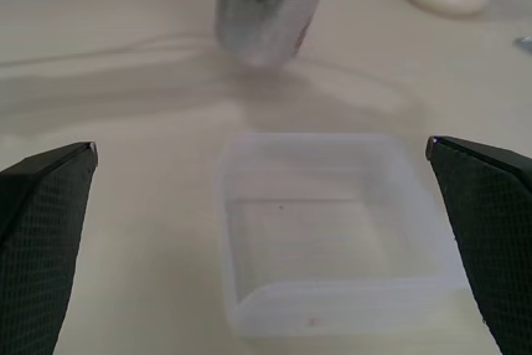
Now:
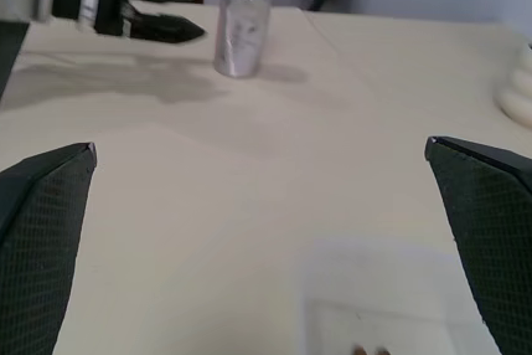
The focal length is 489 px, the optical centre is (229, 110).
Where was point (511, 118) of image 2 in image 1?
[416, 5]
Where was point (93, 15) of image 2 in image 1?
moved
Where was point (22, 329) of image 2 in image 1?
on the gripper
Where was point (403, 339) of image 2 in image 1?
[324, 220]
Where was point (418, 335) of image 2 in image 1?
[338, 215]
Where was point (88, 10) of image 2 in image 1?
moved
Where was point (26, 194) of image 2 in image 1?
on the gripper
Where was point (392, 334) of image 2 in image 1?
[313, 217]
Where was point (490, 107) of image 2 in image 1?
out of view
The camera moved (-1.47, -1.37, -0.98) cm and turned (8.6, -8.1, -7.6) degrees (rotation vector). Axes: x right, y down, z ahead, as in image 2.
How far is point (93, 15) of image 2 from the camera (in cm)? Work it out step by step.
Same point in image 1: it moved, so can't triangulate
Depth ≈ 42.4 cm
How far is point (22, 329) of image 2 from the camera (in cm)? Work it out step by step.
Same point in image 1: it moves with the camera, so can't triangulate
Depth ≈ 6.7 cm
